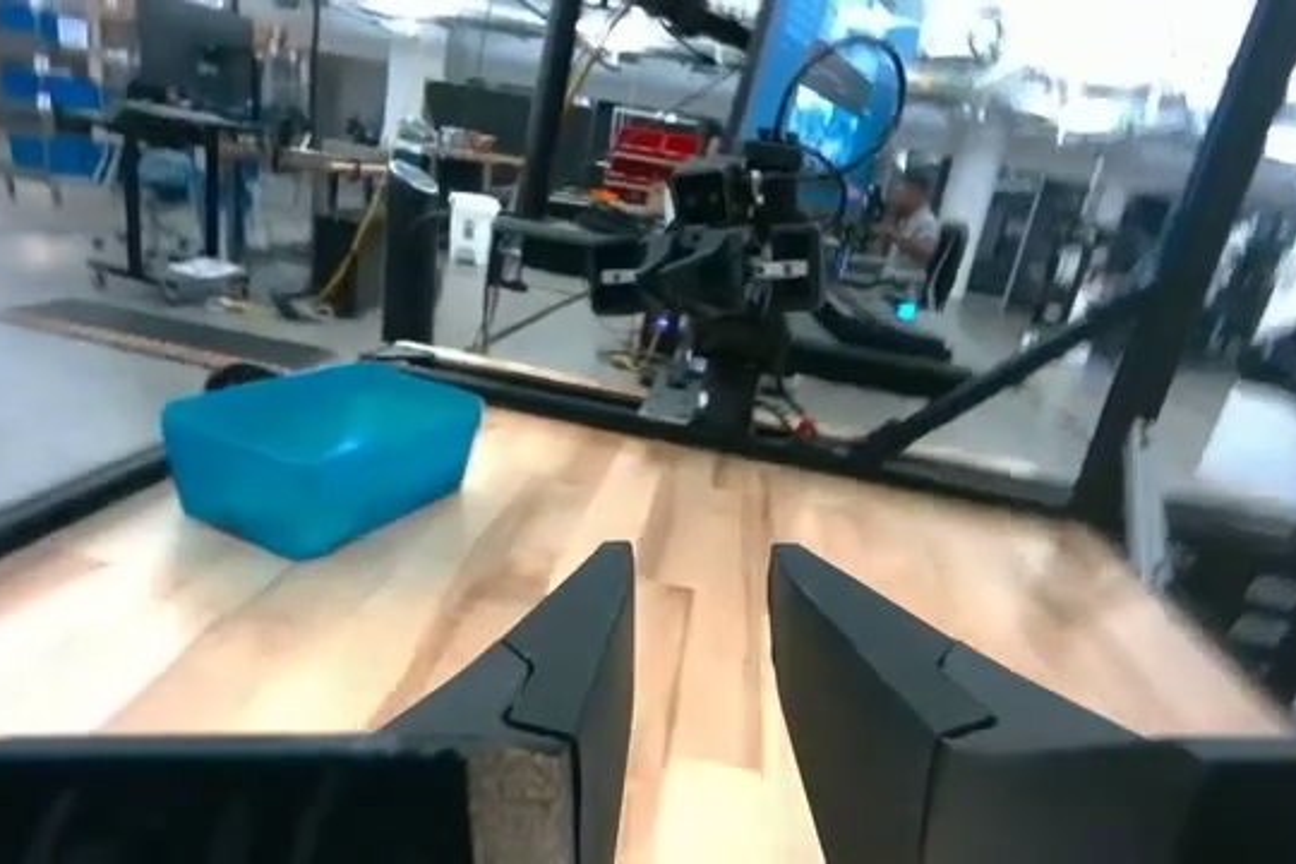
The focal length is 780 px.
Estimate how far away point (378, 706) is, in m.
0.348
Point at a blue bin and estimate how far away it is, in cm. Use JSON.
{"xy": [277, 488], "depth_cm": 44.1}
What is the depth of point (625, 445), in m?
0.731
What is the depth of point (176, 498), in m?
0.497
